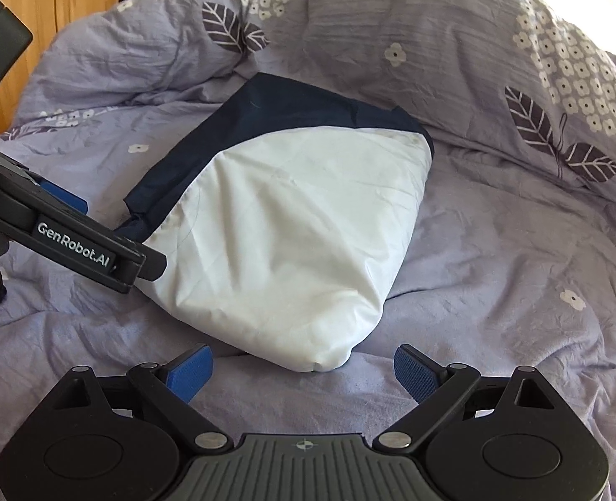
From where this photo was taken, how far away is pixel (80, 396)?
6.6 centimeters

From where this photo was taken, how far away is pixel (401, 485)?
4.1 centimeters

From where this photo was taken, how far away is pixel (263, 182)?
23.6 centimeters

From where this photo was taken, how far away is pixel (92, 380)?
6.8 centimeters

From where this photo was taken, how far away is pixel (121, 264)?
11.6 centimeters

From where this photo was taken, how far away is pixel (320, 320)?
17.1 centimeters

